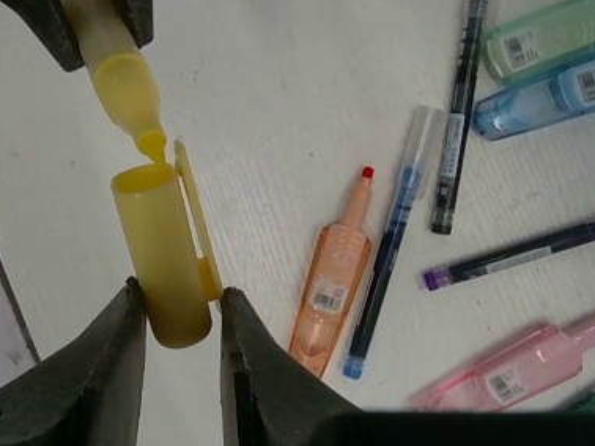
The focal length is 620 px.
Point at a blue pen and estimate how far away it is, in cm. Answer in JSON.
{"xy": [428, 120], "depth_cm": 29.7}
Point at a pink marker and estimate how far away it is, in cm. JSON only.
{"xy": [537, 361], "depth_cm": 28.9}
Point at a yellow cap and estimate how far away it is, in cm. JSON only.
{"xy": [181, 282], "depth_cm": 13.6}
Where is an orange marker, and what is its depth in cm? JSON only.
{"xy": [342, 248], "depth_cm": 30.7}
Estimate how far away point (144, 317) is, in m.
0.13
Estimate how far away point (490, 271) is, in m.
0.29
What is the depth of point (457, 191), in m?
0.30
